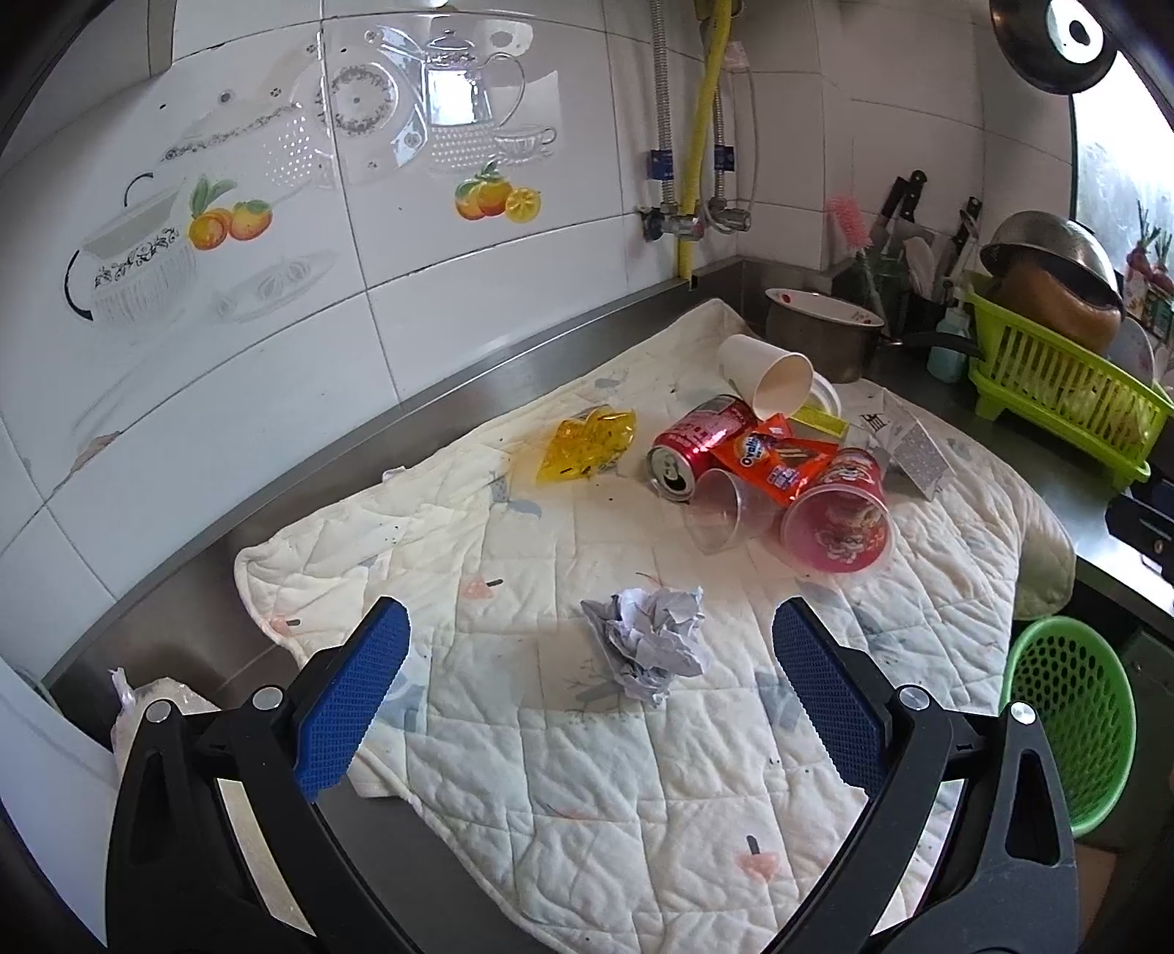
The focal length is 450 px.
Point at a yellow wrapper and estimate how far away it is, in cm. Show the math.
Pixel: (584, 445)
Opposite edges: (573, 416), (595, 473)
Apparent span = √((595 − 573)² + (473 − 416)²) = 61 px
Real span ≈ 5.9 cm
Distance from the camera = focal length × real span ÷ apparent span = 450 × 5.9 ÷ 61 = 43.5 cm
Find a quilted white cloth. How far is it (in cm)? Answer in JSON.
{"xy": [624, 771], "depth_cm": 22.9}
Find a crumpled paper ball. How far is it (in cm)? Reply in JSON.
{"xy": [646, 639], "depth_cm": 25.2}
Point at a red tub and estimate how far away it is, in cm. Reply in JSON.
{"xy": [841, 514], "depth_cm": 37.2}
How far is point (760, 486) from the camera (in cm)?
33.2
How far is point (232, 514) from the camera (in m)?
0.27
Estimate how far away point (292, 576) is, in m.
0.29
